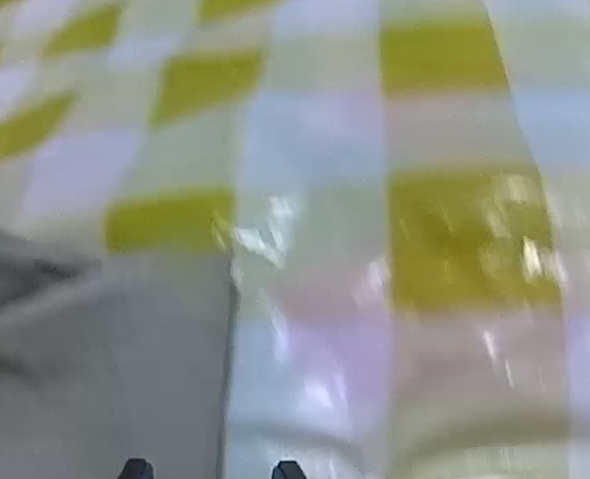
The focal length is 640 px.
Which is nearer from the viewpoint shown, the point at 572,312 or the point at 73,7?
the point at 572,312

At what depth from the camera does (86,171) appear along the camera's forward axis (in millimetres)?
283

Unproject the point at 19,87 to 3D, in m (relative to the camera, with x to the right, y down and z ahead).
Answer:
(-0.170, -0.100, 0.374)

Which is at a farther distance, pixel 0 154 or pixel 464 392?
pixel 0 154

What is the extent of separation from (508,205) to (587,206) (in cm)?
2.9

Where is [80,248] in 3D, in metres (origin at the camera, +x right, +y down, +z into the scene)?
(-0.086, 0.003, 0.248)

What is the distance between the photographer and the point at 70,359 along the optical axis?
0.194 metres

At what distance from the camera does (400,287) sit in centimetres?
20.6

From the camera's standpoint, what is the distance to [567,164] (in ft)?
0.735

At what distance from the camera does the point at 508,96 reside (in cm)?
25.7

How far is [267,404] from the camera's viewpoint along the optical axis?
0.185 metres

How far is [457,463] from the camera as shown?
16.5 cm

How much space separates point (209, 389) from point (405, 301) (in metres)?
0.067

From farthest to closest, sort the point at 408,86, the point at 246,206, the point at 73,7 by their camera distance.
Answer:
1. the point at 73,7
2. the point at 408,86
3. the point at 246,206

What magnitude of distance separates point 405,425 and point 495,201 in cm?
8.8

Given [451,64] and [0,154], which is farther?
[0,154]

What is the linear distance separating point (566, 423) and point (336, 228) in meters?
0.102

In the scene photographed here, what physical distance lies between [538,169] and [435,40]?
3.90 inches

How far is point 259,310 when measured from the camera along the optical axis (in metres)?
0.208

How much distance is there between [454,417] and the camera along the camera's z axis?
0.562 feet

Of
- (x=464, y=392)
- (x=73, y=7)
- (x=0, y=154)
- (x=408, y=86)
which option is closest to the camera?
(x=464, y=392)

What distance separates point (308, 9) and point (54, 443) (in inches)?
10.21

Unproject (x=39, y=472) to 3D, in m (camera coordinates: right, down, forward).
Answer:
(-0.078, 0.071, 0.178)
